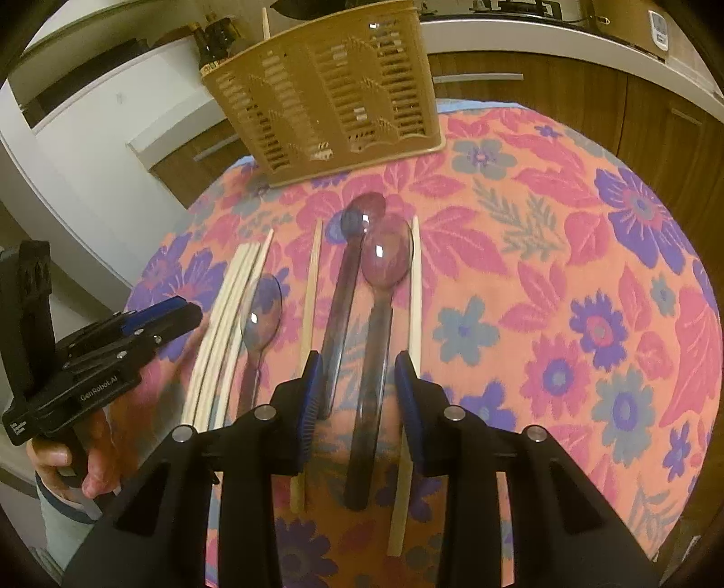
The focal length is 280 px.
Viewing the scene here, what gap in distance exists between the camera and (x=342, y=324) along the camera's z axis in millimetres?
160

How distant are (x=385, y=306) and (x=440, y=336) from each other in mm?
36

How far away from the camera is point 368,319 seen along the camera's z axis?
0.16 m

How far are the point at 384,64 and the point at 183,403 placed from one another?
0.29m

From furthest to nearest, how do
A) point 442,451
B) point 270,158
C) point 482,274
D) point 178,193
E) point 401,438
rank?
point 178,193
point 270,158
point 482,274
point 401,438
point 442,451

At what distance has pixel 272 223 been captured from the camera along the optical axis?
0.769 feet

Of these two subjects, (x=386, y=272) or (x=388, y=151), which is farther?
(x=388, y=151)

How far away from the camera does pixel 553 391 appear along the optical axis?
105 millimetres

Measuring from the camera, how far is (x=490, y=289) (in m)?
0.14

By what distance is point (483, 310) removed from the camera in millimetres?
138

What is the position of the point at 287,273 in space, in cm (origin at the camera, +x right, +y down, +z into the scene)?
(-5.3, -1.5, 19.5)

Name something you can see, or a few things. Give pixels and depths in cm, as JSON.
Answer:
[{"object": "slatted basket", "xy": [325, 91], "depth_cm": 17.5}, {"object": "orange cloth", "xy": [520, 272], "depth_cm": 14.2}]

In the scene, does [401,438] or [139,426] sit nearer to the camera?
[401,438]

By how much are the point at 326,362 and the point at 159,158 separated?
2.028ft

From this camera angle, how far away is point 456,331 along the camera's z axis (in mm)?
138

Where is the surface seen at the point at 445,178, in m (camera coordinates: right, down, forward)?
(0.067, -0.091, 0.200)

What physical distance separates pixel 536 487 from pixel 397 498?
0.08 meters

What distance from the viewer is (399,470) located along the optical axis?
11.0 cm
